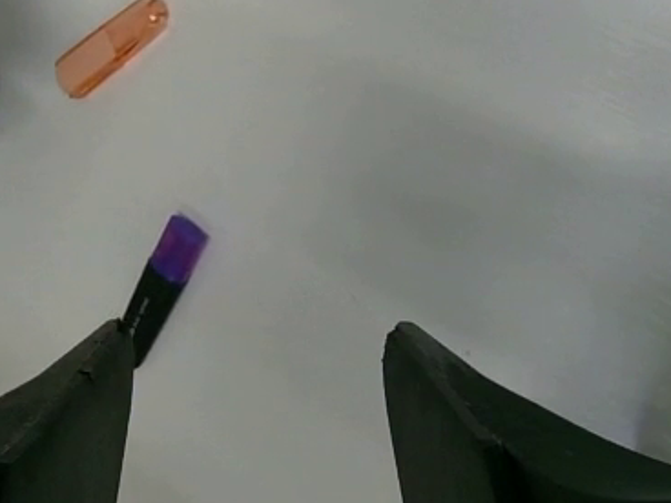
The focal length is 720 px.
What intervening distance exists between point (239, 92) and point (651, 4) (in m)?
0.202

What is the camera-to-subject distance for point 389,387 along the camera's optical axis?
146mm

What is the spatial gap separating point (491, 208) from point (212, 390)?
200 mm

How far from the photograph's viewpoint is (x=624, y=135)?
0.319 meters

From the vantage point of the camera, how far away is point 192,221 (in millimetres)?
415

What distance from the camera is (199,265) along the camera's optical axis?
41.9 cm

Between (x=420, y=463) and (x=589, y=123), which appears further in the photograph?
(x=589, y=123)

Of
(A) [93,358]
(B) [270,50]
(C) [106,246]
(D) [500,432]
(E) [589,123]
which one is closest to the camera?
(D) [500,432]

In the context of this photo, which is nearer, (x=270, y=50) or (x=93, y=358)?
(x=93, y=358)

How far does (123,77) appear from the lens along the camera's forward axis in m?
0.417

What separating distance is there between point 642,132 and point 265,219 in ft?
0.626

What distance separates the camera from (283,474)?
42.3 cm

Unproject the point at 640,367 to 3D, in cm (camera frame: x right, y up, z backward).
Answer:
(13.6, -5.2, -33.5)

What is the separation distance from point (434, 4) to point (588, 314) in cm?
16.0

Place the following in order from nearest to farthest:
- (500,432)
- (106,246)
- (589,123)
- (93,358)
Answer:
1. (500,432)
2. (93,358)
3. (589,123)
4. (106,246)

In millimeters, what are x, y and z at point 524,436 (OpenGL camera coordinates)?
(22, -22, -89)

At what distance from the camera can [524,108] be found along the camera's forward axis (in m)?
0.333

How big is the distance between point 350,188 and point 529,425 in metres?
0.286

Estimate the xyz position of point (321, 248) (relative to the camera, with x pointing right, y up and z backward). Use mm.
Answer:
(-8, 2, -386)

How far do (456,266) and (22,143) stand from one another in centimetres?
29.5

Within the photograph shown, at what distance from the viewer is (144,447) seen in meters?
0.463

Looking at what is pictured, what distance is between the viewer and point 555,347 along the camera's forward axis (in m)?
0.348
